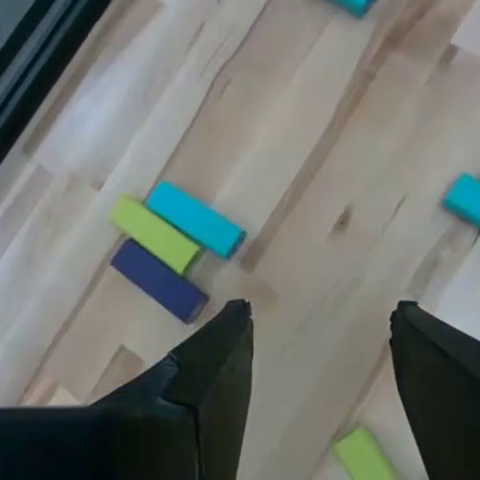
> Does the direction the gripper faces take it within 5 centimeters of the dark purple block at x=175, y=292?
no
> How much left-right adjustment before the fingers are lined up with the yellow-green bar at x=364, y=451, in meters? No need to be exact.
0.04 meters to the right, more or less.
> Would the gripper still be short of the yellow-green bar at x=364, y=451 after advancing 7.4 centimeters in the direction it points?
yes
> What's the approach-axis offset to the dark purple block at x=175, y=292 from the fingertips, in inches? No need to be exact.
7 inches along the approach axis.
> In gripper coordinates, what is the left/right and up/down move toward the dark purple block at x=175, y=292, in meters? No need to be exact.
The gripper should go 0.09 meters to the left and 0.08 meters down.
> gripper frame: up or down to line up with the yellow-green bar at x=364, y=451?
In the tool frame, the vertical direction toward the yellow-green bar at x=364, y=451 is down.
